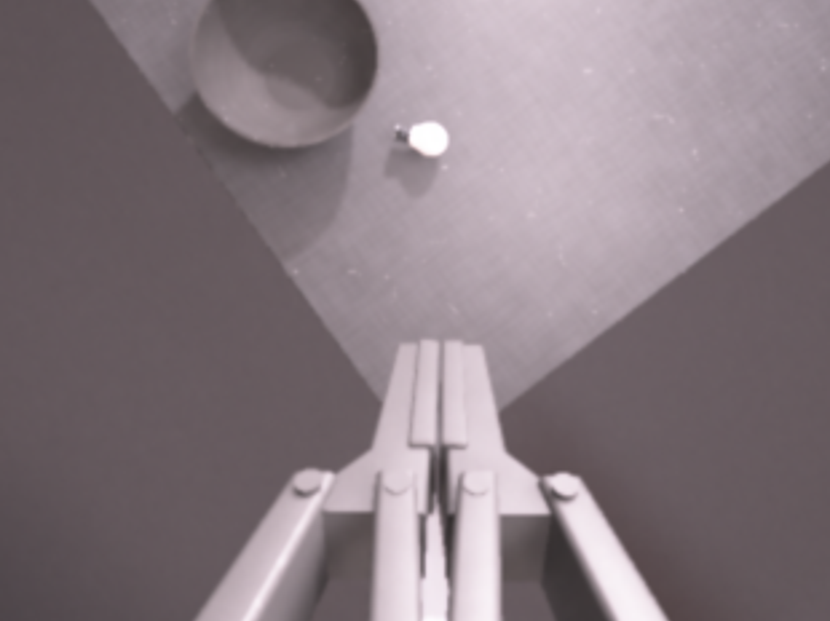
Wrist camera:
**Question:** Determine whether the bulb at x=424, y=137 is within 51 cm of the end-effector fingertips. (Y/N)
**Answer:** Y

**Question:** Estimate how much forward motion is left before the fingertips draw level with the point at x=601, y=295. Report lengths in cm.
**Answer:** 28.3 cm or so.

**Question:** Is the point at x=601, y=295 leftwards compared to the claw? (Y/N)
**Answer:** N

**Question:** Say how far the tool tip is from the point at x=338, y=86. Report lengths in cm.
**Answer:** Roughly 35.1 cm.

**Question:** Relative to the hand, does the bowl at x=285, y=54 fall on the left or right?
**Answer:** left

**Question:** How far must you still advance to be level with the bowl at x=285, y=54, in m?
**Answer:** Something like 0.342 m.

